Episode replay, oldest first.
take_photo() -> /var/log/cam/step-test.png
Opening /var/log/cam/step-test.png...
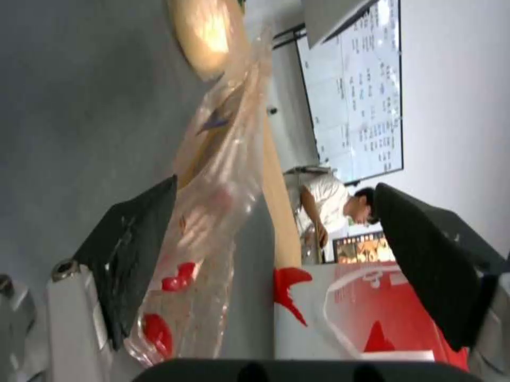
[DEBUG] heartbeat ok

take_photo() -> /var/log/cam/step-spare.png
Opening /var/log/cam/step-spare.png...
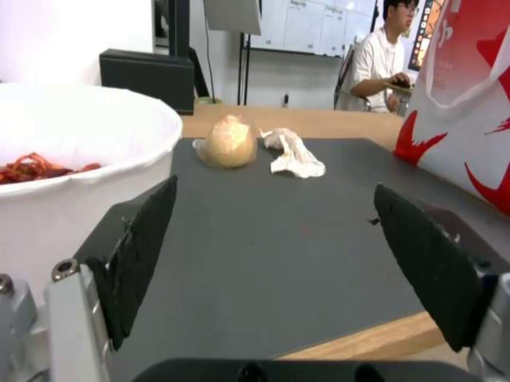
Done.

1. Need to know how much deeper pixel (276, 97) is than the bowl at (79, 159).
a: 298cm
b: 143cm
a
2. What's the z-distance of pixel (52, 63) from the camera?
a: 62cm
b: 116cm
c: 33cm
a
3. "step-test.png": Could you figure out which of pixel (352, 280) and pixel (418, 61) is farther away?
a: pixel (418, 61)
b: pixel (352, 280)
a
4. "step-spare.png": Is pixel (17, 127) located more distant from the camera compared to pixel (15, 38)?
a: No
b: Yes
a
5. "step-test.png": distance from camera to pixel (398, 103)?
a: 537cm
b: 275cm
b
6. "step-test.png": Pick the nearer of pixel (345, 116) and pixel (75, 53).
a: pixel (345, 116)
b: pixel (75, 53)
b
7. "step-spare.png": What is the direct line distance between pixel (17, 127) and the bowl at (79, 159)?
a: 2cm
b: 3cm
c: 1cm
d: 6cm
d
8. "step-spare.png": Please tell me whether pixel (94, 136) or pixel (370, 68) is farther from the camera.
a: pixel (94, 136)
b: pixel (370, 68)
b
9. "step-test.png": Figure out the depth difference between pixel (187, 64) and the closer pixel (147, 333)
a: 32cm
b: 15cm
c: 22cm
b
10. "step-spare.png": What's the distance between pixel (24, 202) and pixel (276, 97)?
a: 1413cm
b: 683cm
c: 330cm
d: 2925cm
c
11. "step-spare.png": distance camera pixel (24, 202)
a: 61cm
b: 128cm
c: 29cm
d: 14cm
d
